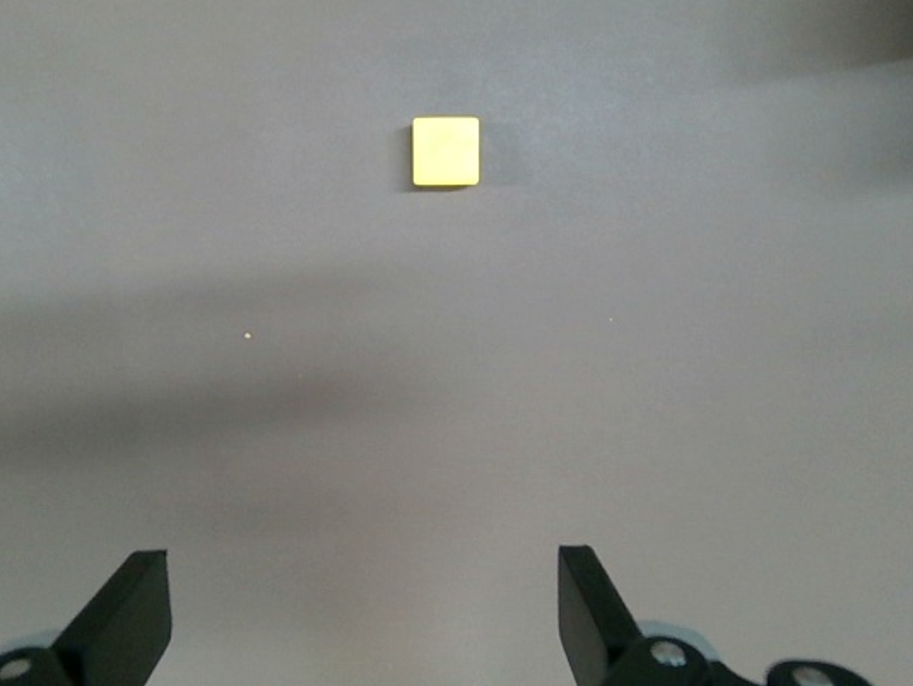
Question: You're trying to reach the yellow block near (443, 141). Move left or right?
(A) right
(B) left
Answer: (A) right

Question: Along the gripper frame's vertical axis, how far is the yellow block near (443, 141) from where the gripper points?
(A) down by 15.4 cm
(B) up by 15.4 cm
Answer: (B) up by 15.4 cm

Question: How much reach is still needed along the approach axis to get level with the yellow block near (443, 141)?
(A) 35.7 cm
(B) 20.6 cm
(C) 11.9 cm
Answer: (A) 35.7 cm

